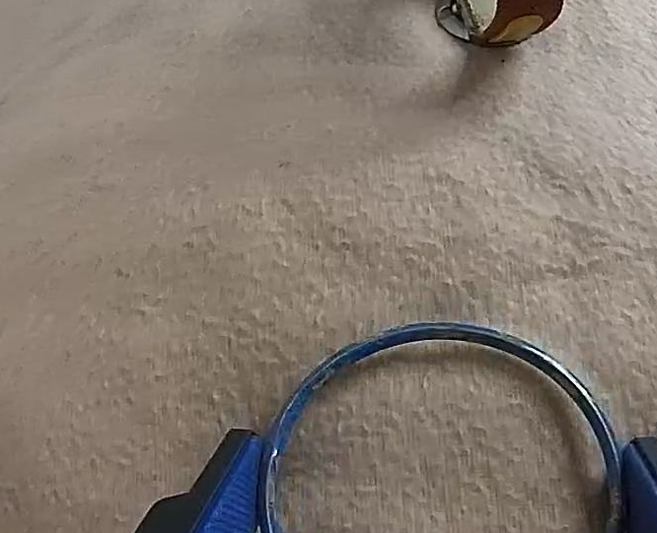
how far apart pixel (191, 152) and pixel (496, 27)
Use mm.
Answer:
86 mm
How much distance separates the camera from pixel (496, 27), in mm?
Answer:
149 mm
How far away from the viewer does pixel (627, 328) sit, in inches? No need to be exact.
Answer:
5 in
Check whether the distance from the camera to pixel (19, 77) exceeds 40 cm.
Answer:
Nope
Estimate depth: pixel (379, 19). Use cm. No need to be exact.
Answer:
17 cm
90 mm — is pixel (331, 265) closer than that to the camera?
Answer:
Nope
